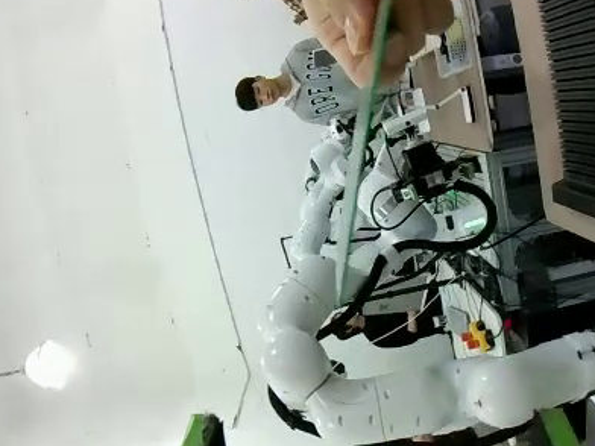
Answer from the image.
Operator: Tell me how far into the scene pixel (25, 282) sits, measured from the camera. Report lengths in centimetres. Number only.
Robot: 549.3
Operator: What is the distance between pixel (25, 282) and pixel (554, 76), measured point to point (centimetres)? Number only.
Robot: 588.3
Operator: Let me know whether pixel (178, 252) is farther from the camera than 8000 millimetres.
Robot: No.
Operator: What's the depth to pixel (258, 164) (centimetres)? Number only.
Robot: 529.0
